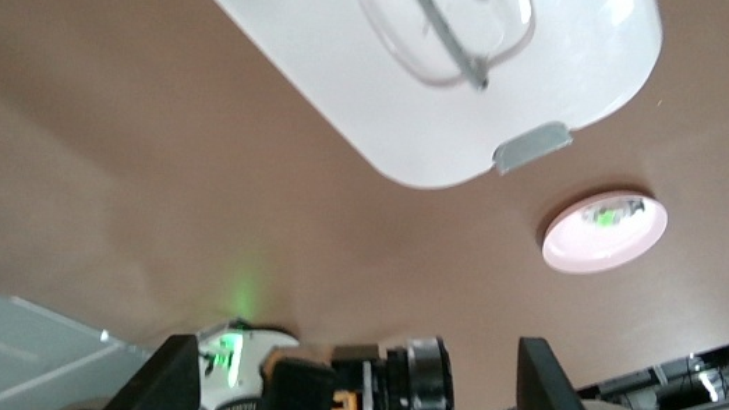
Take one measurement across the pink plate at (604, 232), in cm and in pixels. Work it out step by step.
Actual size ≈ 18.5 cm
Edge pixels: (543, 252), (666, 211)
Size in the image = √((666 − 543)² + (252 − 211)²) = 130 px
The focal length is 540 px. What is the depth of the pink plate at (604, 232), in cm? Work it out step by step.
Depth = focal length × actual size ÷ size in the image = 540 × 18.5 ÷ 130 = 76.8 cm
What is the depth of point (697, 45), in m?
0.579
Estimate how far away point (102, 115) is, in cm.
56.4
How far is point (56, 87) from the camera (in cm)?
53.4
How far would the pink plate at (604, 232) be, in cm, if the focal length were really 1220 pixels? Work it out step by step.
Depth = focal length × actual size ÷ size in the image = 1220 × 18.5 ÷ 130 = 173.6 cm
